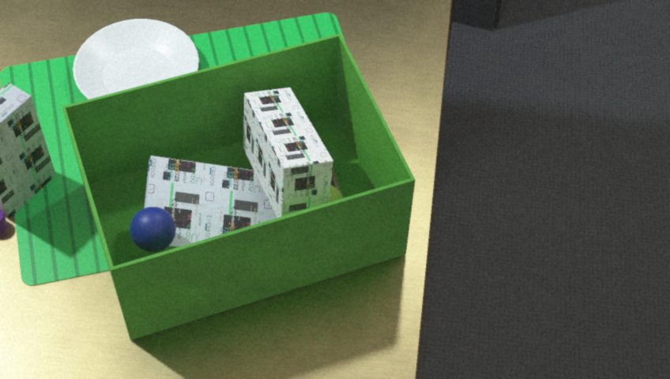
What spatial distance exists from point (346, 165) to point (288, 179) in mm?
230

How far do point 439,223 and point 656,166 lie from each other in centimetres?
53.0

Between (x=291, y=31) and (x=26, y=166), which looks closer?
(x=26, y=166)

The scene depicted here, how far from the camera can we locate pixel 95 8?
5.802 ft

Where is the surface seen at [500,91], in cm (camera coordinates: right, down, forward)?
(39.6, -23.4, 268.6)

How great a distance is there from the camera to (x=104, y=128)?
148.5 centimetres

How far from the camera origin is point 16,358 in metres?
1.411

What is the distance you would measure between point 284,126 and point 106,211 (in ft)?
0.957

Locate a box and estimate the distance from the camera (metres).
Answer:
(285, 151), 1.387 metres

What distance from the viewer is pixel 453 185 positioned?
99.29 inches

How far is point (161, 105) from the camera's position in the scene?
148.9 cm

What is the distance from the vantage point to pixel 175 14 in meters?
1.763

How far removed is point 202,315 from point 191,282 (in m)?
0.087

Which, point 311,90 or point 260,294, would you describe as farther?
point 311,90

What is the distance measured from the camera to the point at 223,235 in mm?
1318

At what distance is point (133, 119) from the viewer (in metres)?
1.492

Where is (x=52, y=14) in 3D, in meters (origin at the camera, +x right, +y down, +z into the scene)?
(-0.443, -0.275, 1.759)

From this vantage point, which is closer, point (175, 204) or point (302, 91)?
point (175, 204)
